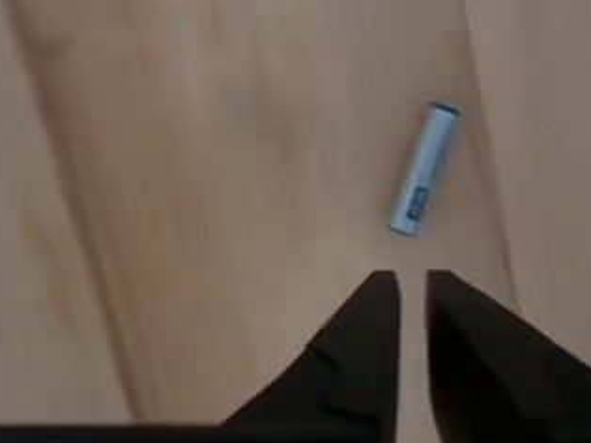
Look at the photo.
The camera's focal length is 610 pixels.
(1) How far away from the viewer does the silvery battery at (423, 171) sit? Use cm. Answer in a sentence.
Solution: The depth of the silvery battery at (423, 171) is 19.3 cm.
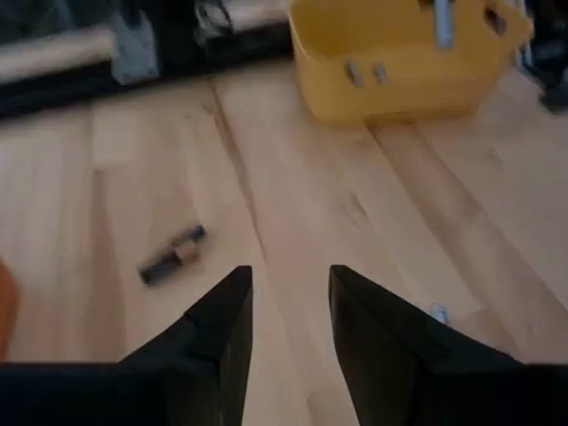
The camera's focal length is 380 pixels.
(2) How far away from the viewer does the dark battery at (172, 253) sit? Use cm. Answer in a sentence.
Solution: The depth of the dark battery at (172, 253) is 29.2 cm.
